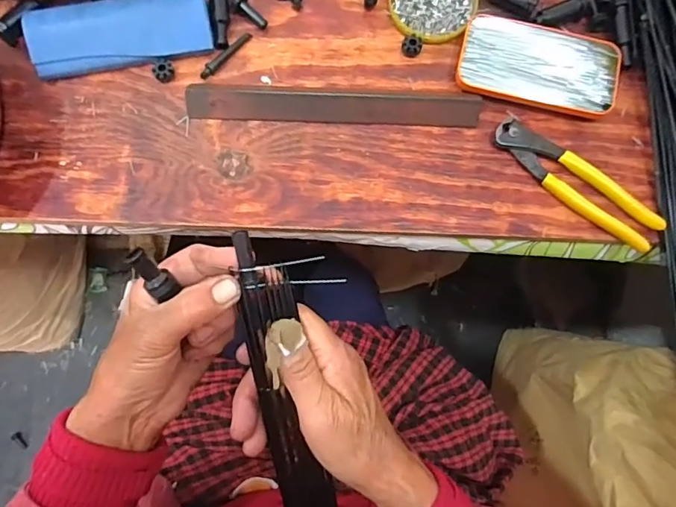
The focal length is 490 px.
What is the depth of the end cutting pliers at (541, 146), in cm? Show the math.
Edges: (493, 135), (651, 245)
True size across the line of sight: about 17.2 cm
Size in pixels = sqrt((651 - 493)^2 + (245 - 135)^2) = 193 px
Distance = focal length * true size / size in pixels = 490 * 17.2 / 193 = 43.7 cm
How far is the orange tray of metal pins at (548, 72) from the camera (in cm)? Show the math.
Edges: (461, 48), (618, 84)
True size across the line of sight: about 15.1 cm
Size in pixels = sqrt((618 - 461)^2 + (84 - 48)^2) = 161 px
Distance = focal length * true size / size in pixels = 490 * 15.1 / 161 = 46.0 cm
